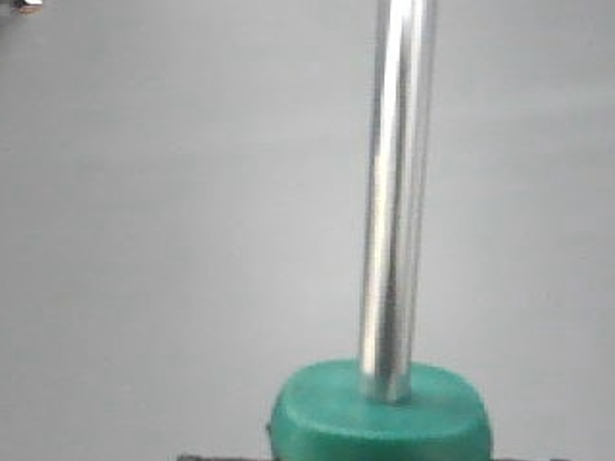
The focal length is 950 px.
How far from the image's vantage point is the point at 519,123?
194.2 centimetres

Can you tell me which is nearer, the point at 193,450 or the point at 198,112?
the point at 193,450

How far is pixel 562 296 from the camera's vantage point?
1579 mm

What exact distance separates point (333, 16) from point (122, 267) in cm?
91.1

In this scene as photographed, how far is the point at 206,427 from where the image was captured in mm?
1468

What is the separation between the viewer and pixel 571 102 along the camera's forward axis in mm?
1971

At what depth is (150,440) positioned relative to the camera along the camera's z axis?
1.462 m

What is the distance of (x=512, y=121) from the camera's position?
1950 millimetres

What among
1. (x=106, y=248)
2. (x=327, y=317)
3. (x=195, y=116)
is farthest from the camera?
(x=195, y=116)

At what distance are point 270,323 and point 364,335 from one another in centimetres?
151.9

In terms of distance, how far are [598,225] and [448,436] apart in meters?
1.676

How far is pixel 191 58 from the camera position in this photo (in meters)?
2.255

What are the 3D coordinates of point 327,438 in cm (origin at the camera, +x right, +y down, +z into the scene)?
(0.2, 2.2, 9.9)

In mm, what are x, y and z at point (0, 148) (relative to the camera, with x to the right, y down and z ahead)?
(-637, -169, 2066)

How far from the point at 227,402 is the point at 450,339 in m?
0.374

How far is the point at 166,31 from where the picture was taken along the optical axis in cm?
235.5

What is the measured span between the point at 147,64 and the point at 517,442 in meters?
1.307

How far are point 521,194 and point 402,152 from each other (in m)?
1.726

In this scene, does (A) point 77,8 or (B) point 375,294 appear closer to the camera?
(B) point 375,294

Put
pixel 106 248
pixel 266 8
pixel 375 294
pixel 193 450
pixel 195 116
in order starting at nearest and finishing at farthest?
pixel 375 294
pixel 193 450
pixel 106 248
pixel 195 116
pixel 266 8

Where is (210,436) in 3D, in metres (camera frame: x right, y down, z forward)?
(-0.147, 0.316, 1.455)

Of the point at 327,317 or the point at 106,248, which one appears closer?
the point at 327,317

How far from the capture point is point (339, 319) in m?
1.603
